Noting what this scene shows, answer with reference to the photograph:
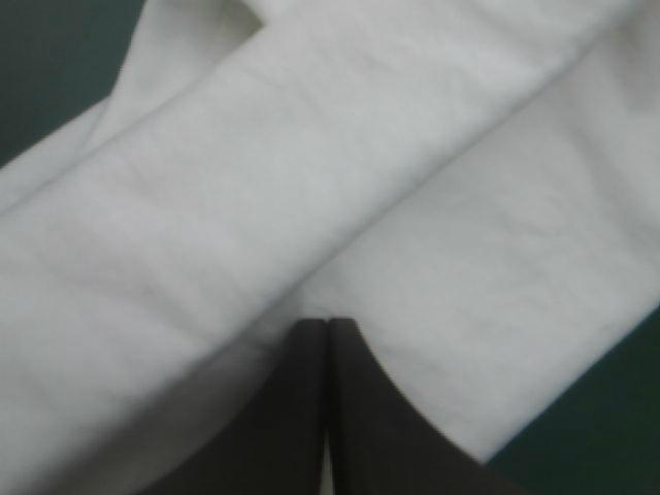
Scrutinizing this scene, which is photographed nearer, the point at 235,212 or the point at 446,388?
the point at 235,212

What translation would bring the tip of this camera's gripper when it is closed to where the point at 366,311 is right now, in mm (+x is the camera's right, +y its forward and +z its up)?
(8, 1, 10)

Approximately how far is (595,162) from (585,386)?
0.06 meters

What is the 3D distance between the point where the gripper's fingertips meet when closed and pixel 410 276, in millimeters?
27

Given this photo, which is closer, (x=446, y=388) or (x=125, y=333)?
(x=125, y=333)

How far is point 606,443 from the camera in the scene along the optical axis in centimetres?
14.0

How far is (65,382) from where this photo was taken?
90 millimetres

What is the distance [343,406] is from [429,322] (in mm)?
49

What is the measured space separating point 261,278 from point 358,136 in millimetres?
33

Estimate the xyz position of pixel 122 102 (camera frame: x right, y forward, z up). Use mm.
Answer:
(-43, 108, 25)

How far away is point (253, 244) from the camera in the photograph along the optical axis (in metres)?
0.10

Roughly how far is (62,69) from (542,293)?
124mm

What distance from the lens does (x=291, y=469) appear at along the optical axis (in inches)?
2.48

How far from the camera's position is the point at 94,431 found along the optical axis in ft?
0.30

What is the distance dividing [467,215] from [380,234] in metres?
0.02

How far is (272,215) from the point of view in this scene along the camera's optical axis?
0.10m

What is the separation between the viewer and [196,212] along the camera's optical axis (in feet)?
0.31

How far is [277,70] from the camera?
0.320 feet

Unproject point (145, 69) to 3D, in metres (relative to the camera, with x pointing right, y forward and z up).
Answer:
(-0.038, 0.109, 0.033)

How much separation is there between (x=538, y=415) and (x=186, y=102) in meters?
0.11

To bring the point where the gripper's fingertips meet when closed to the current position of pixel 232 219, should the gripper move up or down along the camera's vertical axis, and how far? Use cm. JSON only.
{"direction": "up", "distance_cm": 3.2}

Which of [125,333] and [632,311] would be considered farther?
[632,311]

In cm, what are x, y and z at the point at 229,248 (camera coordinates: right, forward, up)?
(-1.8, 9.5, -0.5)

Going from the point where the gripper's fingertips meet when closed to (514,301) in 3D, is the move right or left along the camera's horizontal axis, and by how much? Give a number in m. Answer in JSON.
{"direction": "right", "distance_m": 0.045}

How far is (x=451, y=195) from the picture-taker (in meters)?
0.13
